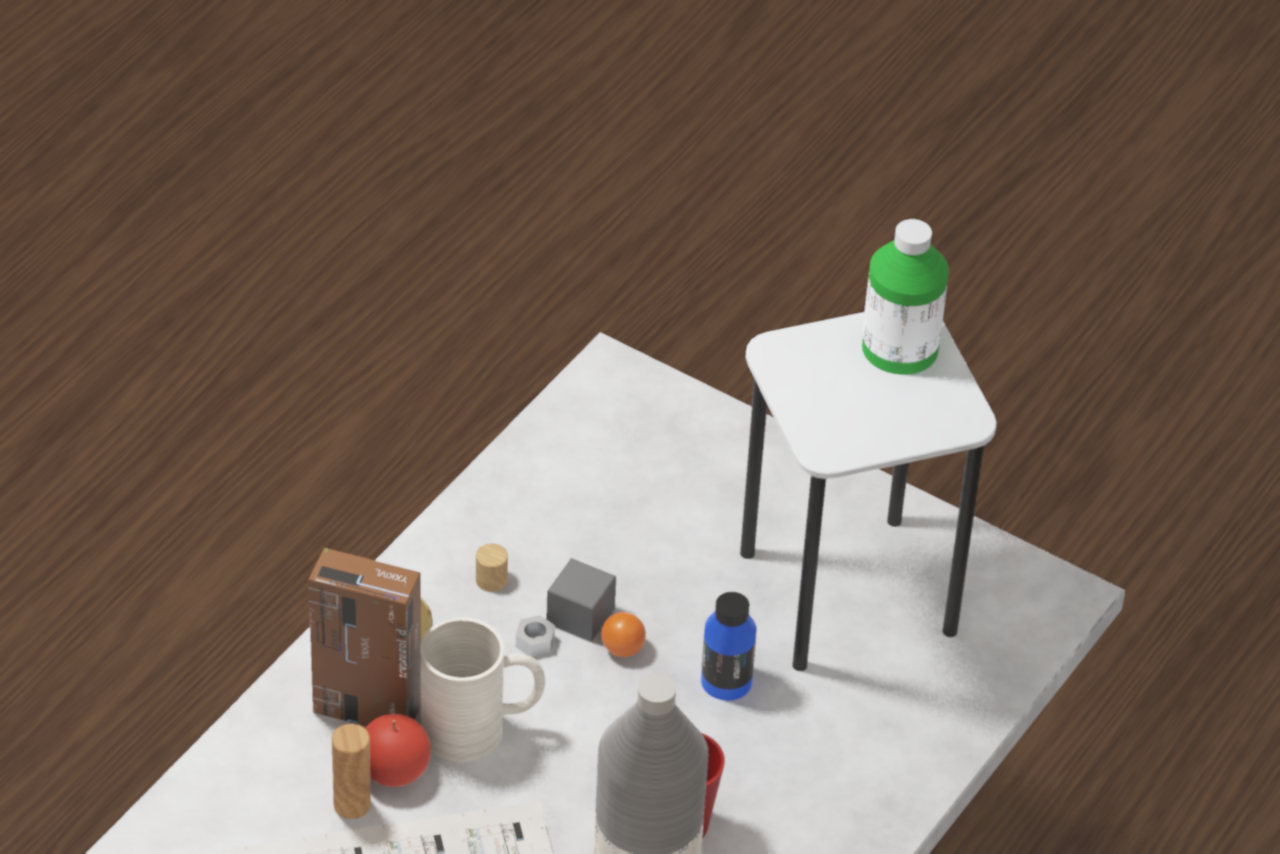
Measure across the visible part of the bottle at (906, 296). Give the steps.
Physical size ~ 6.6 cm
Edge pixels: (867, 292), (944, 301)
Apparent size = sqrt((944 - 867)**2 + (301 - 292)**2) = 78 px
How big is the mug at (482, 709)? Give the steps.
Physical size ~ 12.0 cm
Edge pixels: (482, 622), (482, 757)
Apparent size = 757 - 622 = 135 px
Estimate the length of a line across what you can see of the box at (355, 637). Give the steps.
Physical size ~ 9.6 cm
Edge pixels: (310, 637), (420, 637)
Apparent size = 420 - 310 = 110 px
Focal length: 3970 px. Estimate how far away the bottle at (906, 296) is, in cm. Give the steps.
Depth = focal length * physical size / apparent size = 3970 * 6.6 / 78 = 335.9 cm
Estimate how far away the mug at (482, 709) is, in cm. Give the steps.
Depth = focal length * physical size / apparent size = 3970 * 12.0 / 135 = 352.9 cm
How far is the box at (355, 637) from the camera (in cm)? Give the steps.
Depth = focal length * physical size / apparent size = 3970 * 9.6 / 110 = 346.5 cm
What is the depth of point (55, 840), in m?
4.162
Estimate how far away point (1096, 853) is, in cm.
420.1
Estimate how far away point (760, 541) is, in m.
3.639
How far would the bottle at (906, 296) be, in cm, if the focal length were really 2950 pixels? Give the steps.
Depth = focal length * physical size / apparent size = 2950 * 6.6 / 78 = 249.6 cm
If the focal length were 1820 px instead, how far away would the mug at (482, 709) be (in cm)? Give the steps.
Depth = focal length * physical size / apparent size = 1820 * 12.0 / 135 = 161.8 cm
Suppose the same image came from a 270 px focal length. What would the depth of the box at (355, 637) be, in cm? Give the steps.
Depth = focal length * physical size / apparent size = 270 * 9.6 / 110 = 23.6 cm
